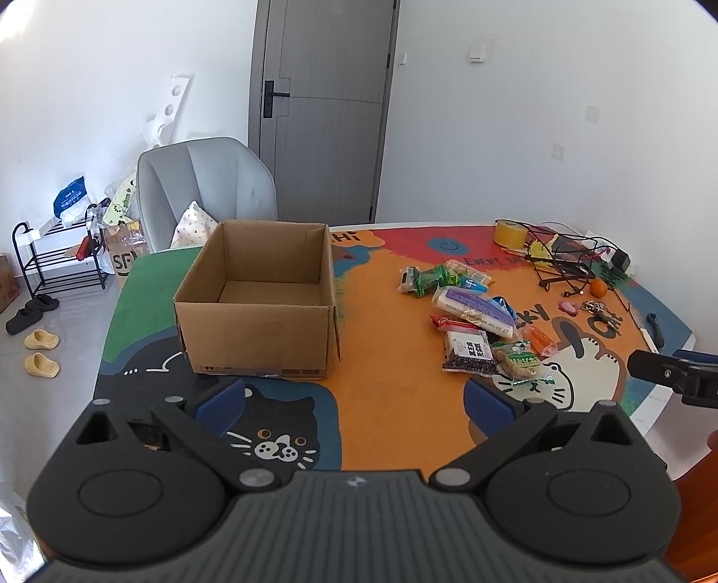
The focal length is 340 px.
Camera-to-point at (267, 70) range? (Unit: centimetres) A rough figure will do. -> 152 cm.
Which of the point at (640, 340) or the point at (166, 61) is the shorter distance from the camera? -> The point at (640, 340).
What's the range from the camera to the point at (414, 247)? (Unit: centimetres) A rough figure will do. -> 66 cm.
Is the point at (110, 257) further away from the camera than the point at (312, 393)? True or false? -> True.
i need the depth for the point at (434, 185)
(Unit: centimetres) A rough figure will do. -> 162 cm.
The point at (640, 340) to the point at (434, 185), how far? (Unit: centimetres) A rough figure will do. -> 134 cm.
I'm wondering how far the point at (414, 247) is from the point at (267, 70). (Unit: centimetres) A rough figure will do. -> 160 cm.
